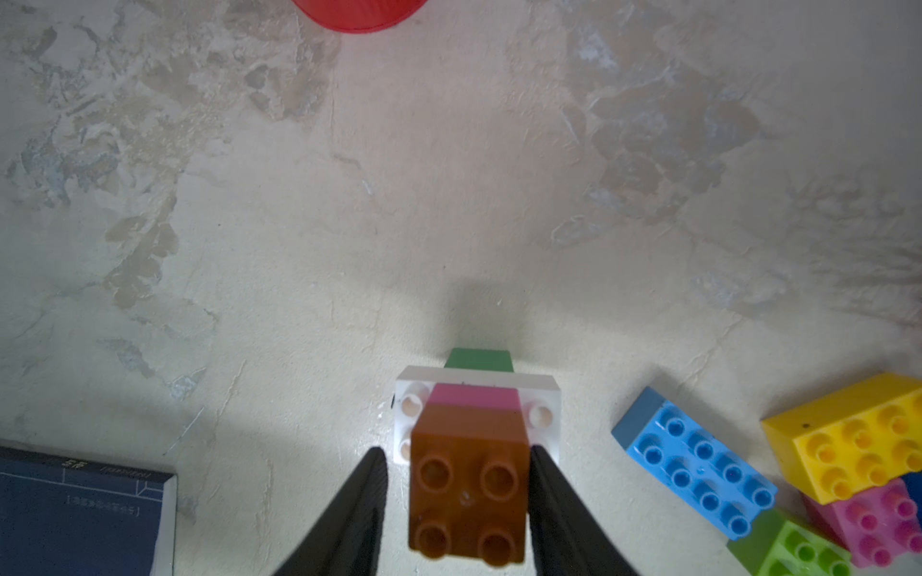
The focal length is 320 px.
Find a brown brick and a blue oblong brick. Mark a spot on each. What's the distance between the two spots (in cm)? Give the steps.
Brown brick: pixel (467, 499), depth ≈ 8.4 cm
Blue oblong brick: pixel (698, 458), depth ≈ 15.2 cm
Gap across the image ≈ 11.4 cm
Depth gap = 15.2 - 8.4 = 6.8 cm
Distance = √(gap across the image² + depth gap²) = √(11.4² + 6.8²) = 13.3 cm
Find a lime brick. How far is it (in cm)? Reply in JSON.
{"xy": [794, 553], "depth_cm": 15.0}
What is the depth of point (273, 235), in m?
0.192
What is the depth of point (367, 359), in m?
0.189
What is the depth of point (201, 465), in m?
0.200
